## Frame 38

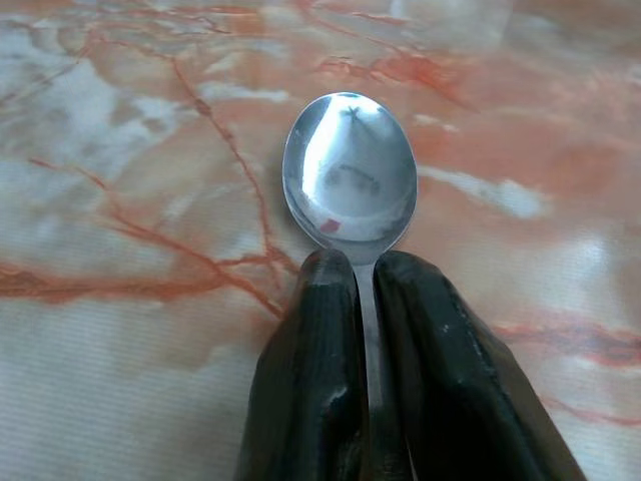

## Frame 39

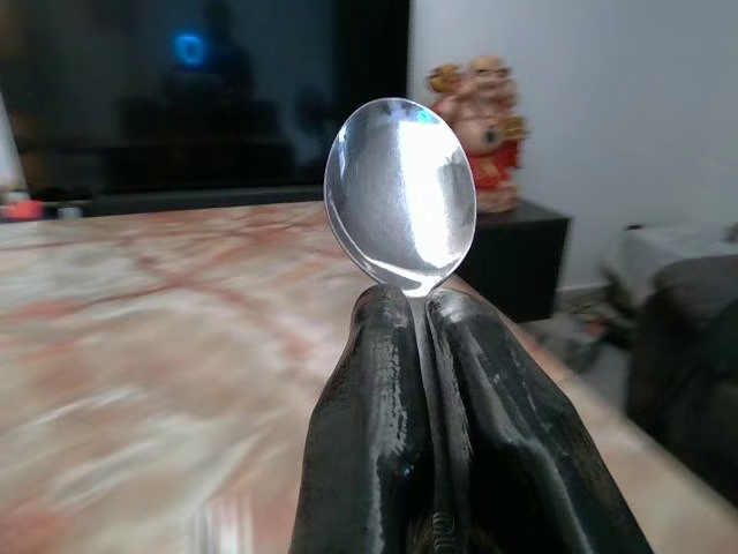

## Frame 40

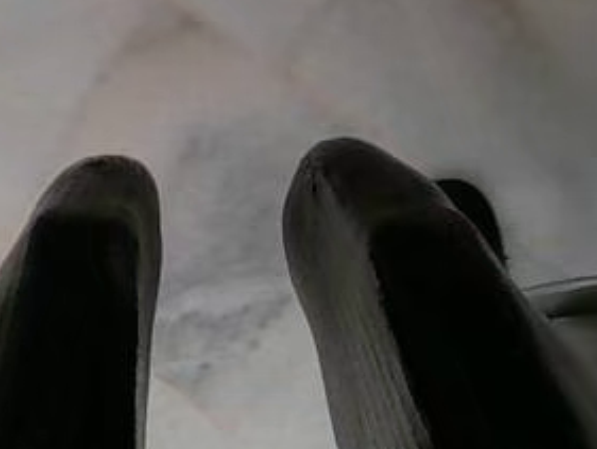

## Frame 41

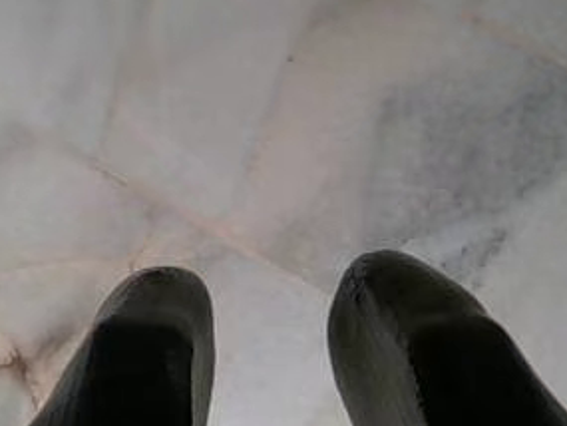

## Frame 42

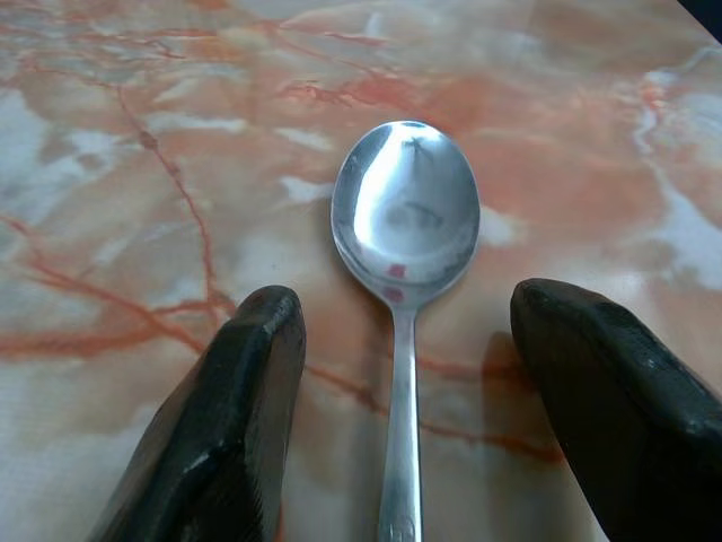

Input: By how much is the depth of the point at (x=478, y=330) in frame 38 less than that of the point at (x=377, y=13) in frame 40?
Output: 0.615 m
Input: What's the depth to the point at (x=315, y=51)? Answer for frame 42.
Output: 0.217 m
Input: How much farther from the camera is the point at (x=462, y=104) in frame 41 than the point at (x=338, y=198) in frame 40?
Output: 0.592 m
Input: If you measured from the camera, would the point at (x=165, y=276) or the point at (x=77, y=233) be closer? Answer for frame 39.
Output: the point at (x=165, y=276)
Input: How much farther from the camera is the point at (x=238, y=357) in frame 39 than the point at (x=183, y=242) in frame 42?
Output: 0.249 m
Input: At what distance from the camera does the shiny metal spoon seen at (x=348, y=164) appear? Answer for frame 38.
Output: 0.138 m
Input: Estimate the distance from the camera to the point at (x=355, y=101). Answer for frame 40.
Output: 0.686 m
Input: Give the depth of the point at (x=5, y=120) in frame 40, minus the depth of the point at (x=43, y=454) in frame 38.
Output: 0.621 m
